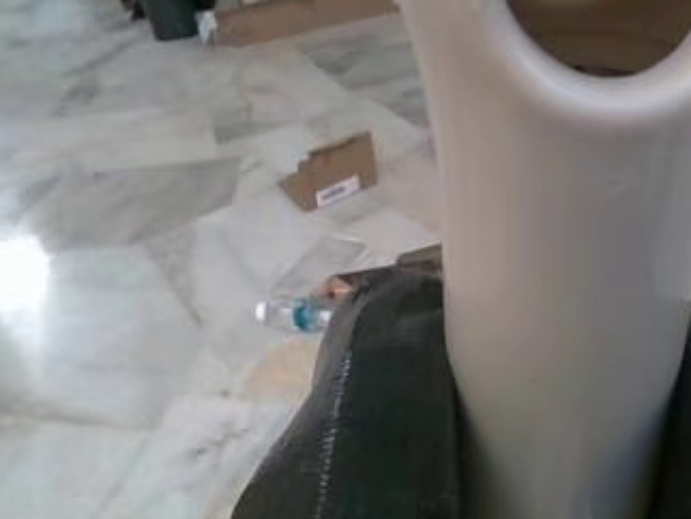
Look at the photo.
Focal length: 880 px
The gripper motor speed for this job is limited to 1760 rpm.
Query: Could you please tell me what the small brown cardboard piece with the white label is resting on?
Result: On the marble-like floor
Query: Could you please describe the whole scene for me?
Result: A large, smooth, pale object with a rounded opening at its top fills the right side of the view, in front of some dark material. Behind it is a shiny, light-coloured stone floor with grey veining, where a clear plastic bottle and some brown cardboard are lying. A bright patch of light reflects off the floor on the left.
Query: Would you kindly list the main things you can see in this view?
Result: Plastic bottle, cardboard pieces, dark material, pale smooth object, stone floor
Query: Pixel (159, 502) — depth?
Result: About 4 feet
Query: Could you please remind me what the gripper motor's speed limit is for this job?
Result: The gripper motor's speed limit is 1760 rpm.
